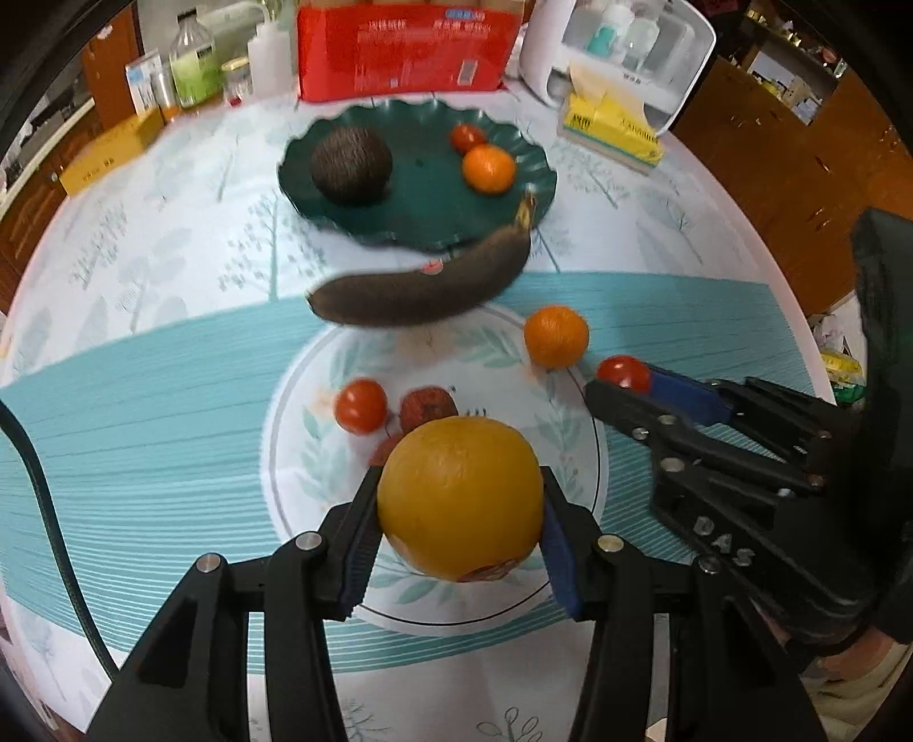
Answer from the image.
width of the large orange at pixel (x=461, y=500) in scene (inches) = 1.9
3D dist the dark rough avocado at pixel (x=353, y=161) to the dark green wavy plate at pixel (x=429, y=209) (inches) = 2.9
the dark rough avocado at pixel (x=353, y=161) distance from lens (inches) = 7.7
